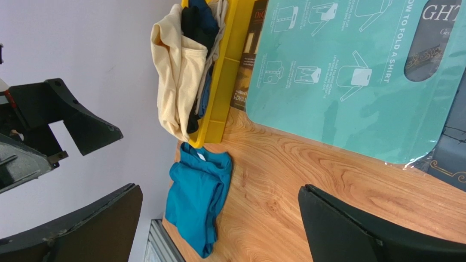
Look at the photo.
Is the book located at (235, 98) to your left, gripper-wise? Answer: no
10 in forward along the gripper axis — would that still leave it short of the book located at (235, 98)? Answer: yes
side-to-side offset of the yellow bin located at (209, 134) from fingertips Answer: left by 1 in
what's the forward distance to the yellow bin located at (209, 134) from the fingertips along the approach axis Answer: 12 in
